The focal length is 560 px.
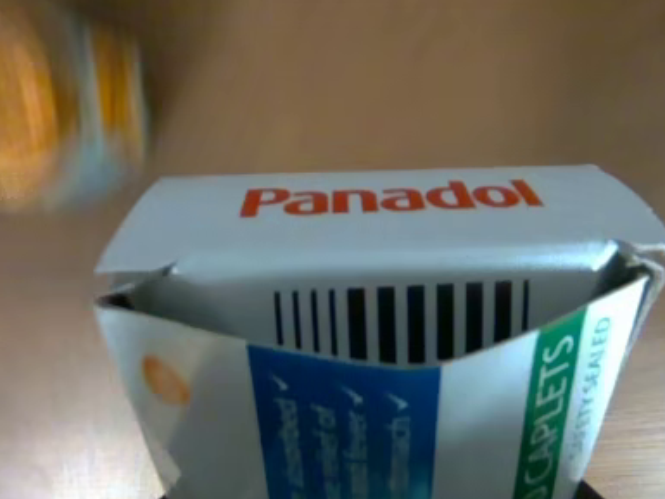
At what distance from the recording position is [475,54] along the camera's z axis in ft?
0.558

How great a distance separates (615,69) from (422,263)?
14.6cm

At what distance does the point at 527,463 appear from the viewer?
0.058m

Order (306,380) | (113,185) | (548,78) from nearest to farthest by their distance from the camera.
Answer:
(306,380)
(548,78)
(113,185)

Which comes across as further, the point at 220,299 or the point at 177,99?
the point at 177,99

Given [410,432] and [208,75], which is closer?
[410,432]

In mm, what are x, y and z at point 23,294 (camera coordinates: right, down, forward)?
(-107, 16, 204)

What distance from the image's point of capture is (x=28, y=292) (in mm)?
204

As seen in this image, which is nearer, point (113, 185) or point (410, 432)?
point (410, 432)

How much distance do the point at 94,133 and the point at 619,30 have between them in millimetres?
154

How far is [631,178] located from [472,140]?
5.2 cm

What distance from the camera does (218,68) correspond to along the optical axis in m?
0.181

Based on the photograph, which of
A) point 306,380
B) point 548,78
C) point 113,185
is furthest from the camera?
point 113,185

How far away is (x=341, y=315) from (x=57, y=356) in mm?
181

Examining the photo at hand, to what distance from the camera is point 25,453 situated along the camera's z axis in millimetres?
216

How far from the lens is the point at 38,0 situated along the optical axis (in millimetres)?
185

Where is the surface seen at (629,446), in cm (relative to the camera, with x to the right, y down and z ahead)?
(10.5, 7.0, 18.7)

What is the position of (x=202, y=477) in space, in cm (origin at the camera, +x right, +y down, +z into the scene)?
(-1.4, 2.5, 6.2)

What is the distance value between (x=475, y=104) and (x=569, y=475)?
0.134 metres

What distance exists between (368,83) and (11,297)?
14.4 cm

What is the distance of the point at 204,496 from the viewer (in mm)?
63

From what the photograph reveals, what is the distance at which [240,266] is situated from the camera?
57 mm

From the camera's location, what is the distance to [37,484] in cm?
21.8
